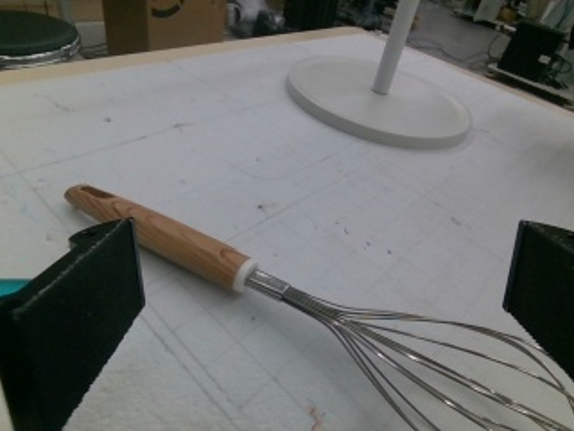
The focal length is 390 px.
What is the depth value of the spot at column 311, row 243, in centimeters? 24 centimeters
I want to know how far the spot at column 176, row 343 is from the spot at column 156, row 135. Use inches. 7 inches
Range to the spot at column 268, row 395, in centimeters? 16 centimeters
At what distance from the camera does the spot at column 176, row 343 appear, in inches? 7 inches
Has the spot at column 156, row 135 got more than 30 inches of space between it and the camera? No
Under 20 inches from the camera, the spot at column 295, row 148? Yes
